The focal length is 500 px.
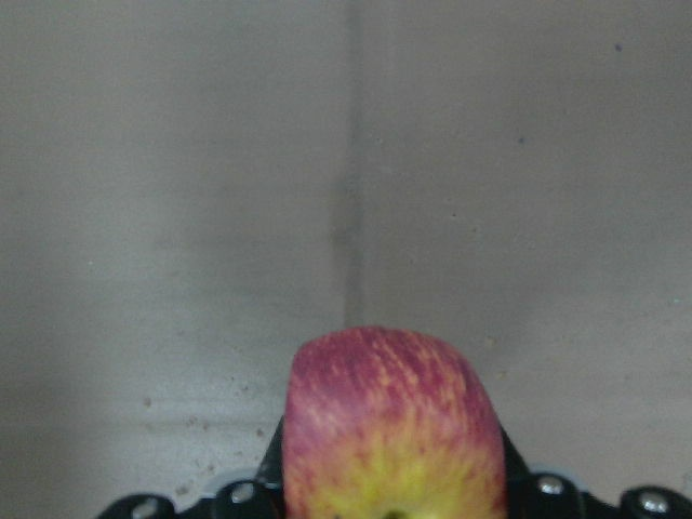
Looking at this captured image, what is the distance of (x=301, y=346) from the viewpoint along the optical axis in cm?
19.9

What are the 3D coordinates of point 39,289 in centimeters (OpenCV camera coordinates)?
(-12.4, 1.1, 20.1)

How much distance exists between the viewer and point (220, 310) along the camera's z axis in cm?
19.9

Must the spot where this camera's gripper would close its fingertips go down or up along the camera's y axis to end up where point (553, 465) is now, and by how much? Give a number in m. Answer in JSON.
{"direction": "down", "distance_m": 0.024}

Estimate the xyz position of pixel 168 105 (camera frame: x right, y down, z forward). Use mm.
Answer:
(-68, -59, 191)

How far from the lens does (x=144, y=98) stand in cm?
19.1

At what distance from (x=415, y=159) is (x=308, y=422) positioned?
0.112 metres

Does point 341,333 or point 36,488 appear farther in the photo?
point 36,488

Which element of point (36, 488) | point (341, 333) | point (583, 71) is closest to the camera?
point (341, 333)

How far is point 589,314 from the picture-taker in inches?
7.66

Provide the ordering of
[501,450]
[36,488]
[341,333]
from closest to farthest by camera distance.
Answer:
[501,450] < [341,333] < [36,488]

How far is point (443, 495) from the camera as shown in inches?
4.23

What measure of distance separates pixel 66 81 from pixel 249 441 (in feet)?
0.518

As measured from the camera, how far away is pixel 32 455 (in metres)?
0.208

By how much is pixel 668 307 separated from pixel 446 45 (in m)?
0.132

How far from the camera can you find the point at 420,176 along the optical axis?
7.52 inches

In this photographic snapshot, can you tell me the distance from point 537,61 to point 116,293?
18.5 centimetres

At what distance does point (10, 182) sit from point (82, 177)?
0.097 ft

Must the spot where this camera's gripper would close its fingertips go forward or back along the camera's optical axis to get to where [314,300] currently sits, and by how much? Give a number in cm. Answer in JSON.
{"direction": "forward", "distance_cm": 3.7}

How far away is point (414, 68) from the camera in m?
0.187

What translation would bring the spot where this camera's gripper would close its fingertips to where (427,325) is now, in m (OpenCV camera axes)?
(0.019, -0.032, 0.036)

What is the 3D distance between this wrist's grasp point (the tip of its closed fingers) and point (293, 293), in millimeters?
67

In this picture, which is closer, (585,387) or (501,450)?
(501,450)

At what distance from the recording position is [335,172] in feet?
0.629

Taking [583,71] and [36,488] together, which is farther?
[36,488]

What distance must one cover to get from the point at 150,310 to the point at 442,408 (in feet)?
0.436

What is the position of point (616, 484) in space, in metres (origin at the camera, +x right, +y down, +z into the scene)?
(0.108, 0.090, 0.201)
